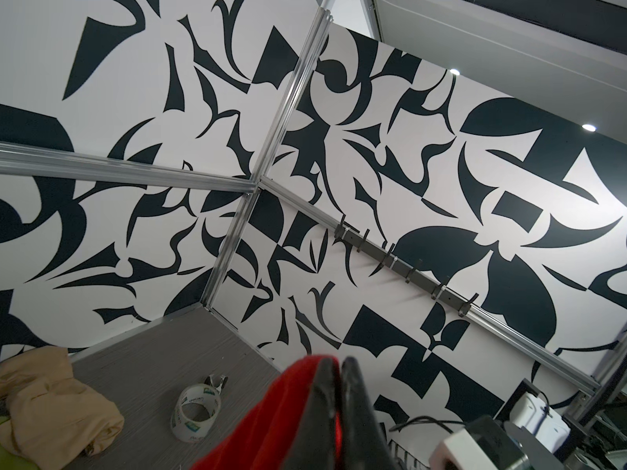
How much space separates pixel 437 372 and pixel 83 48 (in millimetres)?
954

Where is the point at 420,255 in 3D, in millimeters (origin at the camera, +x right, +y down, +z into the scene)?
(298, 53, 702)

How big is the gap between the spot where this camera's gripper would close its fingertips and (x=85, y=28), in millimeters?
534

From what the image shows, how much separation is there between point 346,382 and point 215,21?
646 millimetres

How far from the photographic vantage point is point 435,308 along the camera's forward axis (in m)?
0.697

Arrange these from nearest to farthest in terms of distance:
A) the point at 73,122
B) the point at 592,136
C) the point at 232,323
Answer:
the point at 73,122 → the point at 592,136 → the point at 232,323

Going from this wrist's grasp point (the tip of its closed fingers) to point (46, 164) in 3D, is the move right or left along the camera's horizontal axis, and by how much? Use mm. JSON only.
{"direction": "left", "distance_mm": 386}

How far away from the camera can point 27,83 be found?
372mm

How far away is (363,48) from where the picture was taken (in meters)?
0.719

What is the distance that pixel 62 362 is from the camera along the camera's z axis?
559 mm

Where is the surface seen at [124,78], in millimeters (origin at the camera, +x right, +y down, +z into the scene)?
(-309, -242, 451)

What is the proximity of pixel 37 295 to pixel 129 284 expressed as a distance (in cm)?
16.5

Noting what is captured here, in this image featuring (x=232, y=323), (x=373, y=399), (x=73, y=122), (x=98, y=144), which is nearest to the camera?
(x=73, y=122)

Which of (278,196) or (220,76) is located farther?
(278,196)

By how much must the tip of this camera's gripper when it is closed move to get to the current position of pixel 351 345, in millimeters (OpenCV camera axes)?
(112, 265, 705)

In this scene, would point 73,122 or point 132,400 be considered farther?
point 132,400

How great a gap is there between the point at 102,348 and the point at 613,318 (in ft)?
3.913

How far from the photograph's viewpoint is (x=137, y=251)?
0.658 metres

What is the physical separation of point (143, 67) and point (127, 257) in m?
0.389

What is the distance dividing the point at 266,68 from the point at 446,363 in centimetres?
88.1

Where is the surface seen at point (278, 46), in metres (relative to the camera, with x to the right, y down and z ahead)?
(-0.090, -0.459, 0.675)

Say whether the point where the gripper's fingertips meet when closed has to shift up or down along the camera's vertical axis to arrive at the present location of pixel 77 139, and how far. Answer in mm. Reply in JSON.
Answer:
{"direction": "up", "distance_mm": 190}

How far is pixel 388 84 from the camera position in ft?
2.293

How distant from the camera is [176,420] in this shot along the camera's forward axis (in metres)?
0.566

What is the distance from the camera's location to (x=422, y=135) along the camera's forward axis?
0.675 m

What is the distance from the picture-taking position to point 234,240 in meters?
0.918
